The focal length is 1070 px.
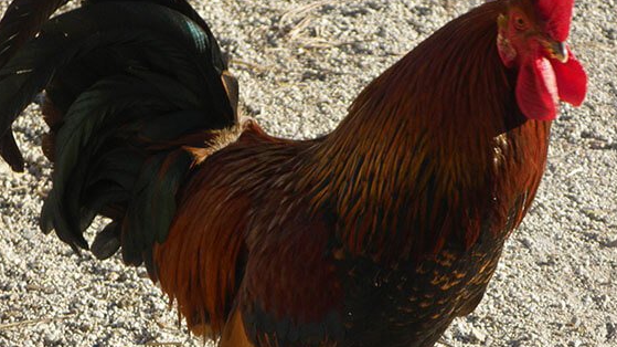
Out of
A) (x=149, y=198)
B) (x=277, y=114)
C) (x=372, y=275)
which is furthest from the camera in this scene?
(x=277, y=114)

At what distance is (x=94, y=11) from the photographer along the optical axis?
362cm

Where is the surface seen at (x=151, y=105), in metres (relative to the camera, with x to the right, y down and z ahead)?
(-0.56, -0.24, 3.92)

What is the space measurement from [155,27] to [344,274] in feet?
3.71

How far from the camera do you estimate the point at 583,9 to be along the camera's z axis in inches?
272

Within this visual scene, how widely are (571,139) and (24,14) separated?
3329mm

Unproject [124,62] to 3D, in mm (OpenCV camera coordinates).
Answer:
(-650, -391, 3847)

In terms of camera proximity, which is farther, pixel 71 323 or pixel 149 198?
pixel 71 323

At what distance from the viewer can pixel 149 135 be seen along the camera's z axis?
3869 millimetres

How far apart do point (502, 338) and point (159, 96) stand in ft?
6.30

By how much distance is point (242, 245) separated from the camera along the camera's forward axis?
3.61 metres

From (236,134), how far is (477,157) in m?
1.23

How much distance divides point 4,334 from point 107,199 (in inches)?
42.5

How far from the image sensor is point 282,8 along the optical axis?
6.70 meters

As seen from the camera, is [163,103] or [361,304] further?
[163,103]

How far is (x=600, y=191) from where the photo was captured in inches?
219

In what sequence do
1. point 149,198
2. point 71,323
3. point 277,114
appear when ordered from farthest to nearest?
point 277,114, point 71,323, point 149,198

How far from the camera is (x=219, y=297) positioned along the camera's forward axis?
3.76 metres

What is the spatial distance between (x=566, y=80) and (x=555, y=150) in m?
2.85

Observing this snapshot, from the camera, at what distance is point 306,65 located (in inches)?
247

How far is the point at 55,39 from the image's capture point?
11.6 ft

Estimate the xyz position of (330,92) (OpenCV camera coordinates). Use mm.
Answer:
(126, -456, 6052)

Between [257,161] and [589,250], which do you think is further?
[589,250]
